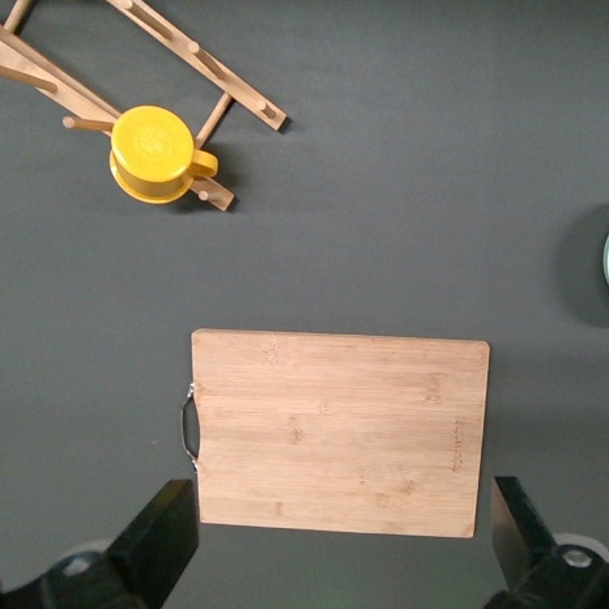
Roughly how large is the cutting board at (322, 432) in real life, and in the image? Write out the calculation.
Real span ≈ 32.3 cm
Edges: (200, 427), (481, 439)
Span in the image = √((481 − 200)² + (439 − 427)²) = 281 px
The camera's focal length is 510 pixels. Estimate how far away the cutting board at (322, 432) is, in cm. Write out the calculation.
Depth = focal length × real span / span in the image = 510 × 32.3 / 281 = 58.6 cm
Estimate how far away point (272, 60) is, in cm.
51.8
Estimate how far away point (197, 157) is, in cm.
46.5
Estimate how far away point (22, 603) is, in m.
0.101
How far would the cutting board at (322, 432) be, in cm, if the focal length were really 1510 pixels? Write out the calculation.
Depth = focal length × real span / span in the image = 1510 × 32.3 / 281 = 173.6 cm
